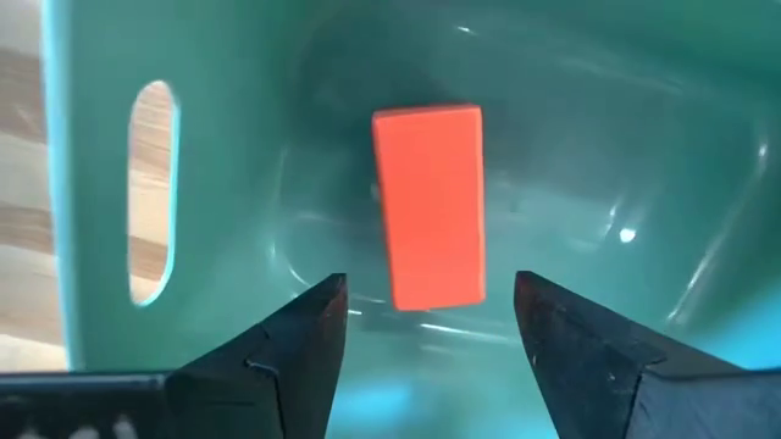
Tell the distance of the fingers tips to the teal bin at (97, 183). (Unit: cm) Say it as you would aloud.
eight centimetres

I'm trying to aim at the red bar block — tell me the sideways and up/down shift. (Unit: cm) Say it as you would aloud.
left zero centimetres, up two centimetres

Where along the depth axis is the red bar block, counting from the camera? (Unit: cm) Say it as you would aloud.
twelve centimetres

